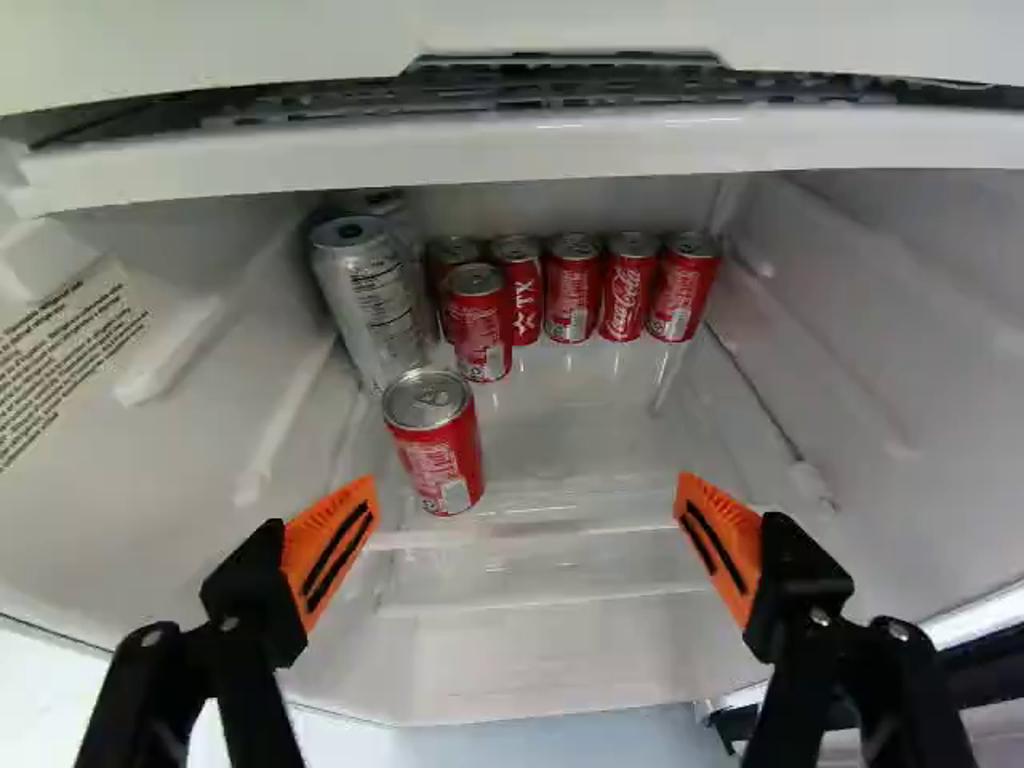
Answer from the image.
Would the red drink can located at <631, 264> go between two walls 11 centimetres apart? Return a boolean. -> true
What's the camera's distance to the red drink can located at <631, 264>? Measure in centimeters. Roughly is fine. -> 36 centimetres
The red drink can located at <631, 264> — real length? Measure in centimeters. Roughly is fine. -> 11 centimetres
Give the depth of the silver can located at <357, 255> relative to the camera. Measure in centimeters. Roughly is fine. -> 26 centimetres
